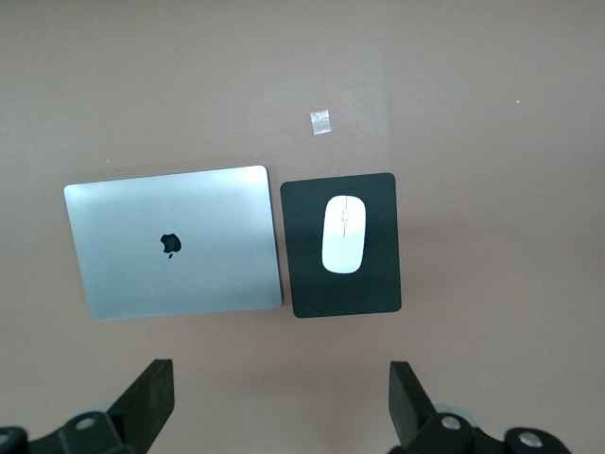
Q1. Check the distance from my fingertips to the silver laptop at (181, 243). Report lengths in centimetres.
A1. 42.0 cm

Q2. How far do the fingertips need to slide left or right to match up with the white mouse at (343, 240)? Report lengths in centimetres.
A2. right by 6.4 cm

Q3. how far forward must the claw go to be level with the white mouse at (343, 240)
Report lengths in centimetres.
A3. 36.2 cm

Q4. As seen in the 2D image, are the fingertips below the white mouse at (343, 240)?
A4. yes

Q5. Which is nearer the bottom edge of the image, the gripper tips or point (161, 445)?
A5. point (161, 445)

